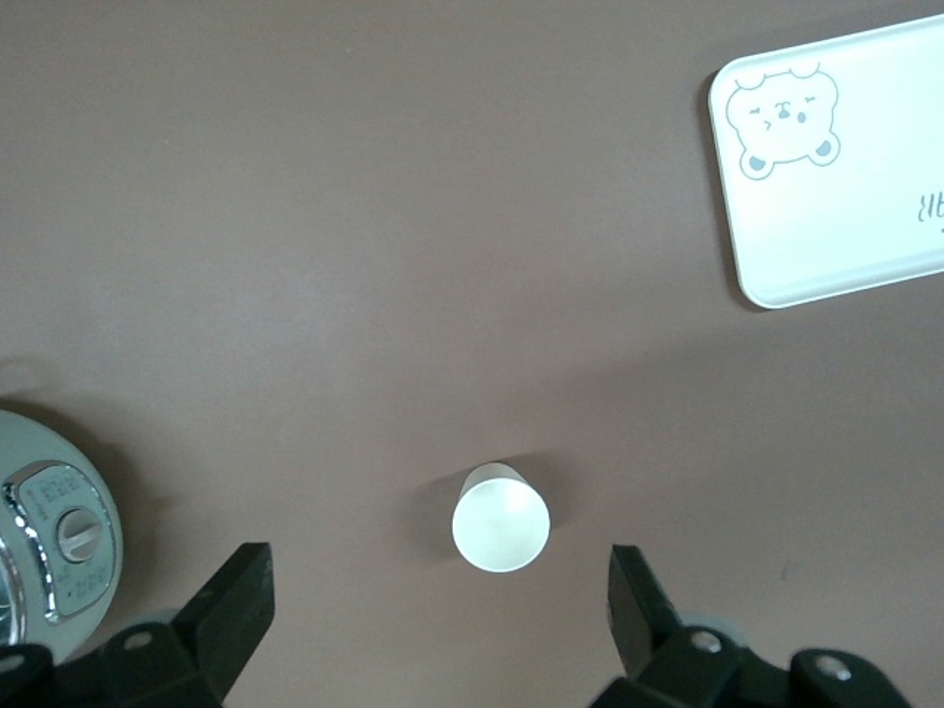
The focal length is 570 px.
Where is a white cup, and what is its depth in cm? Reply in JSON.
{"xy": [499, 519], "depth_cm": 45.0}
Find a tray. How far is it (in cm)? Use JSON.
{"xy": [828, 126], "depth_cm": 50.9}
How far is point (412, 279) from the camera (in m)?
0.51
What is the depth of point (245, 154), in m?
0.49
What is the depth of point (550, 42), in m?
0.49
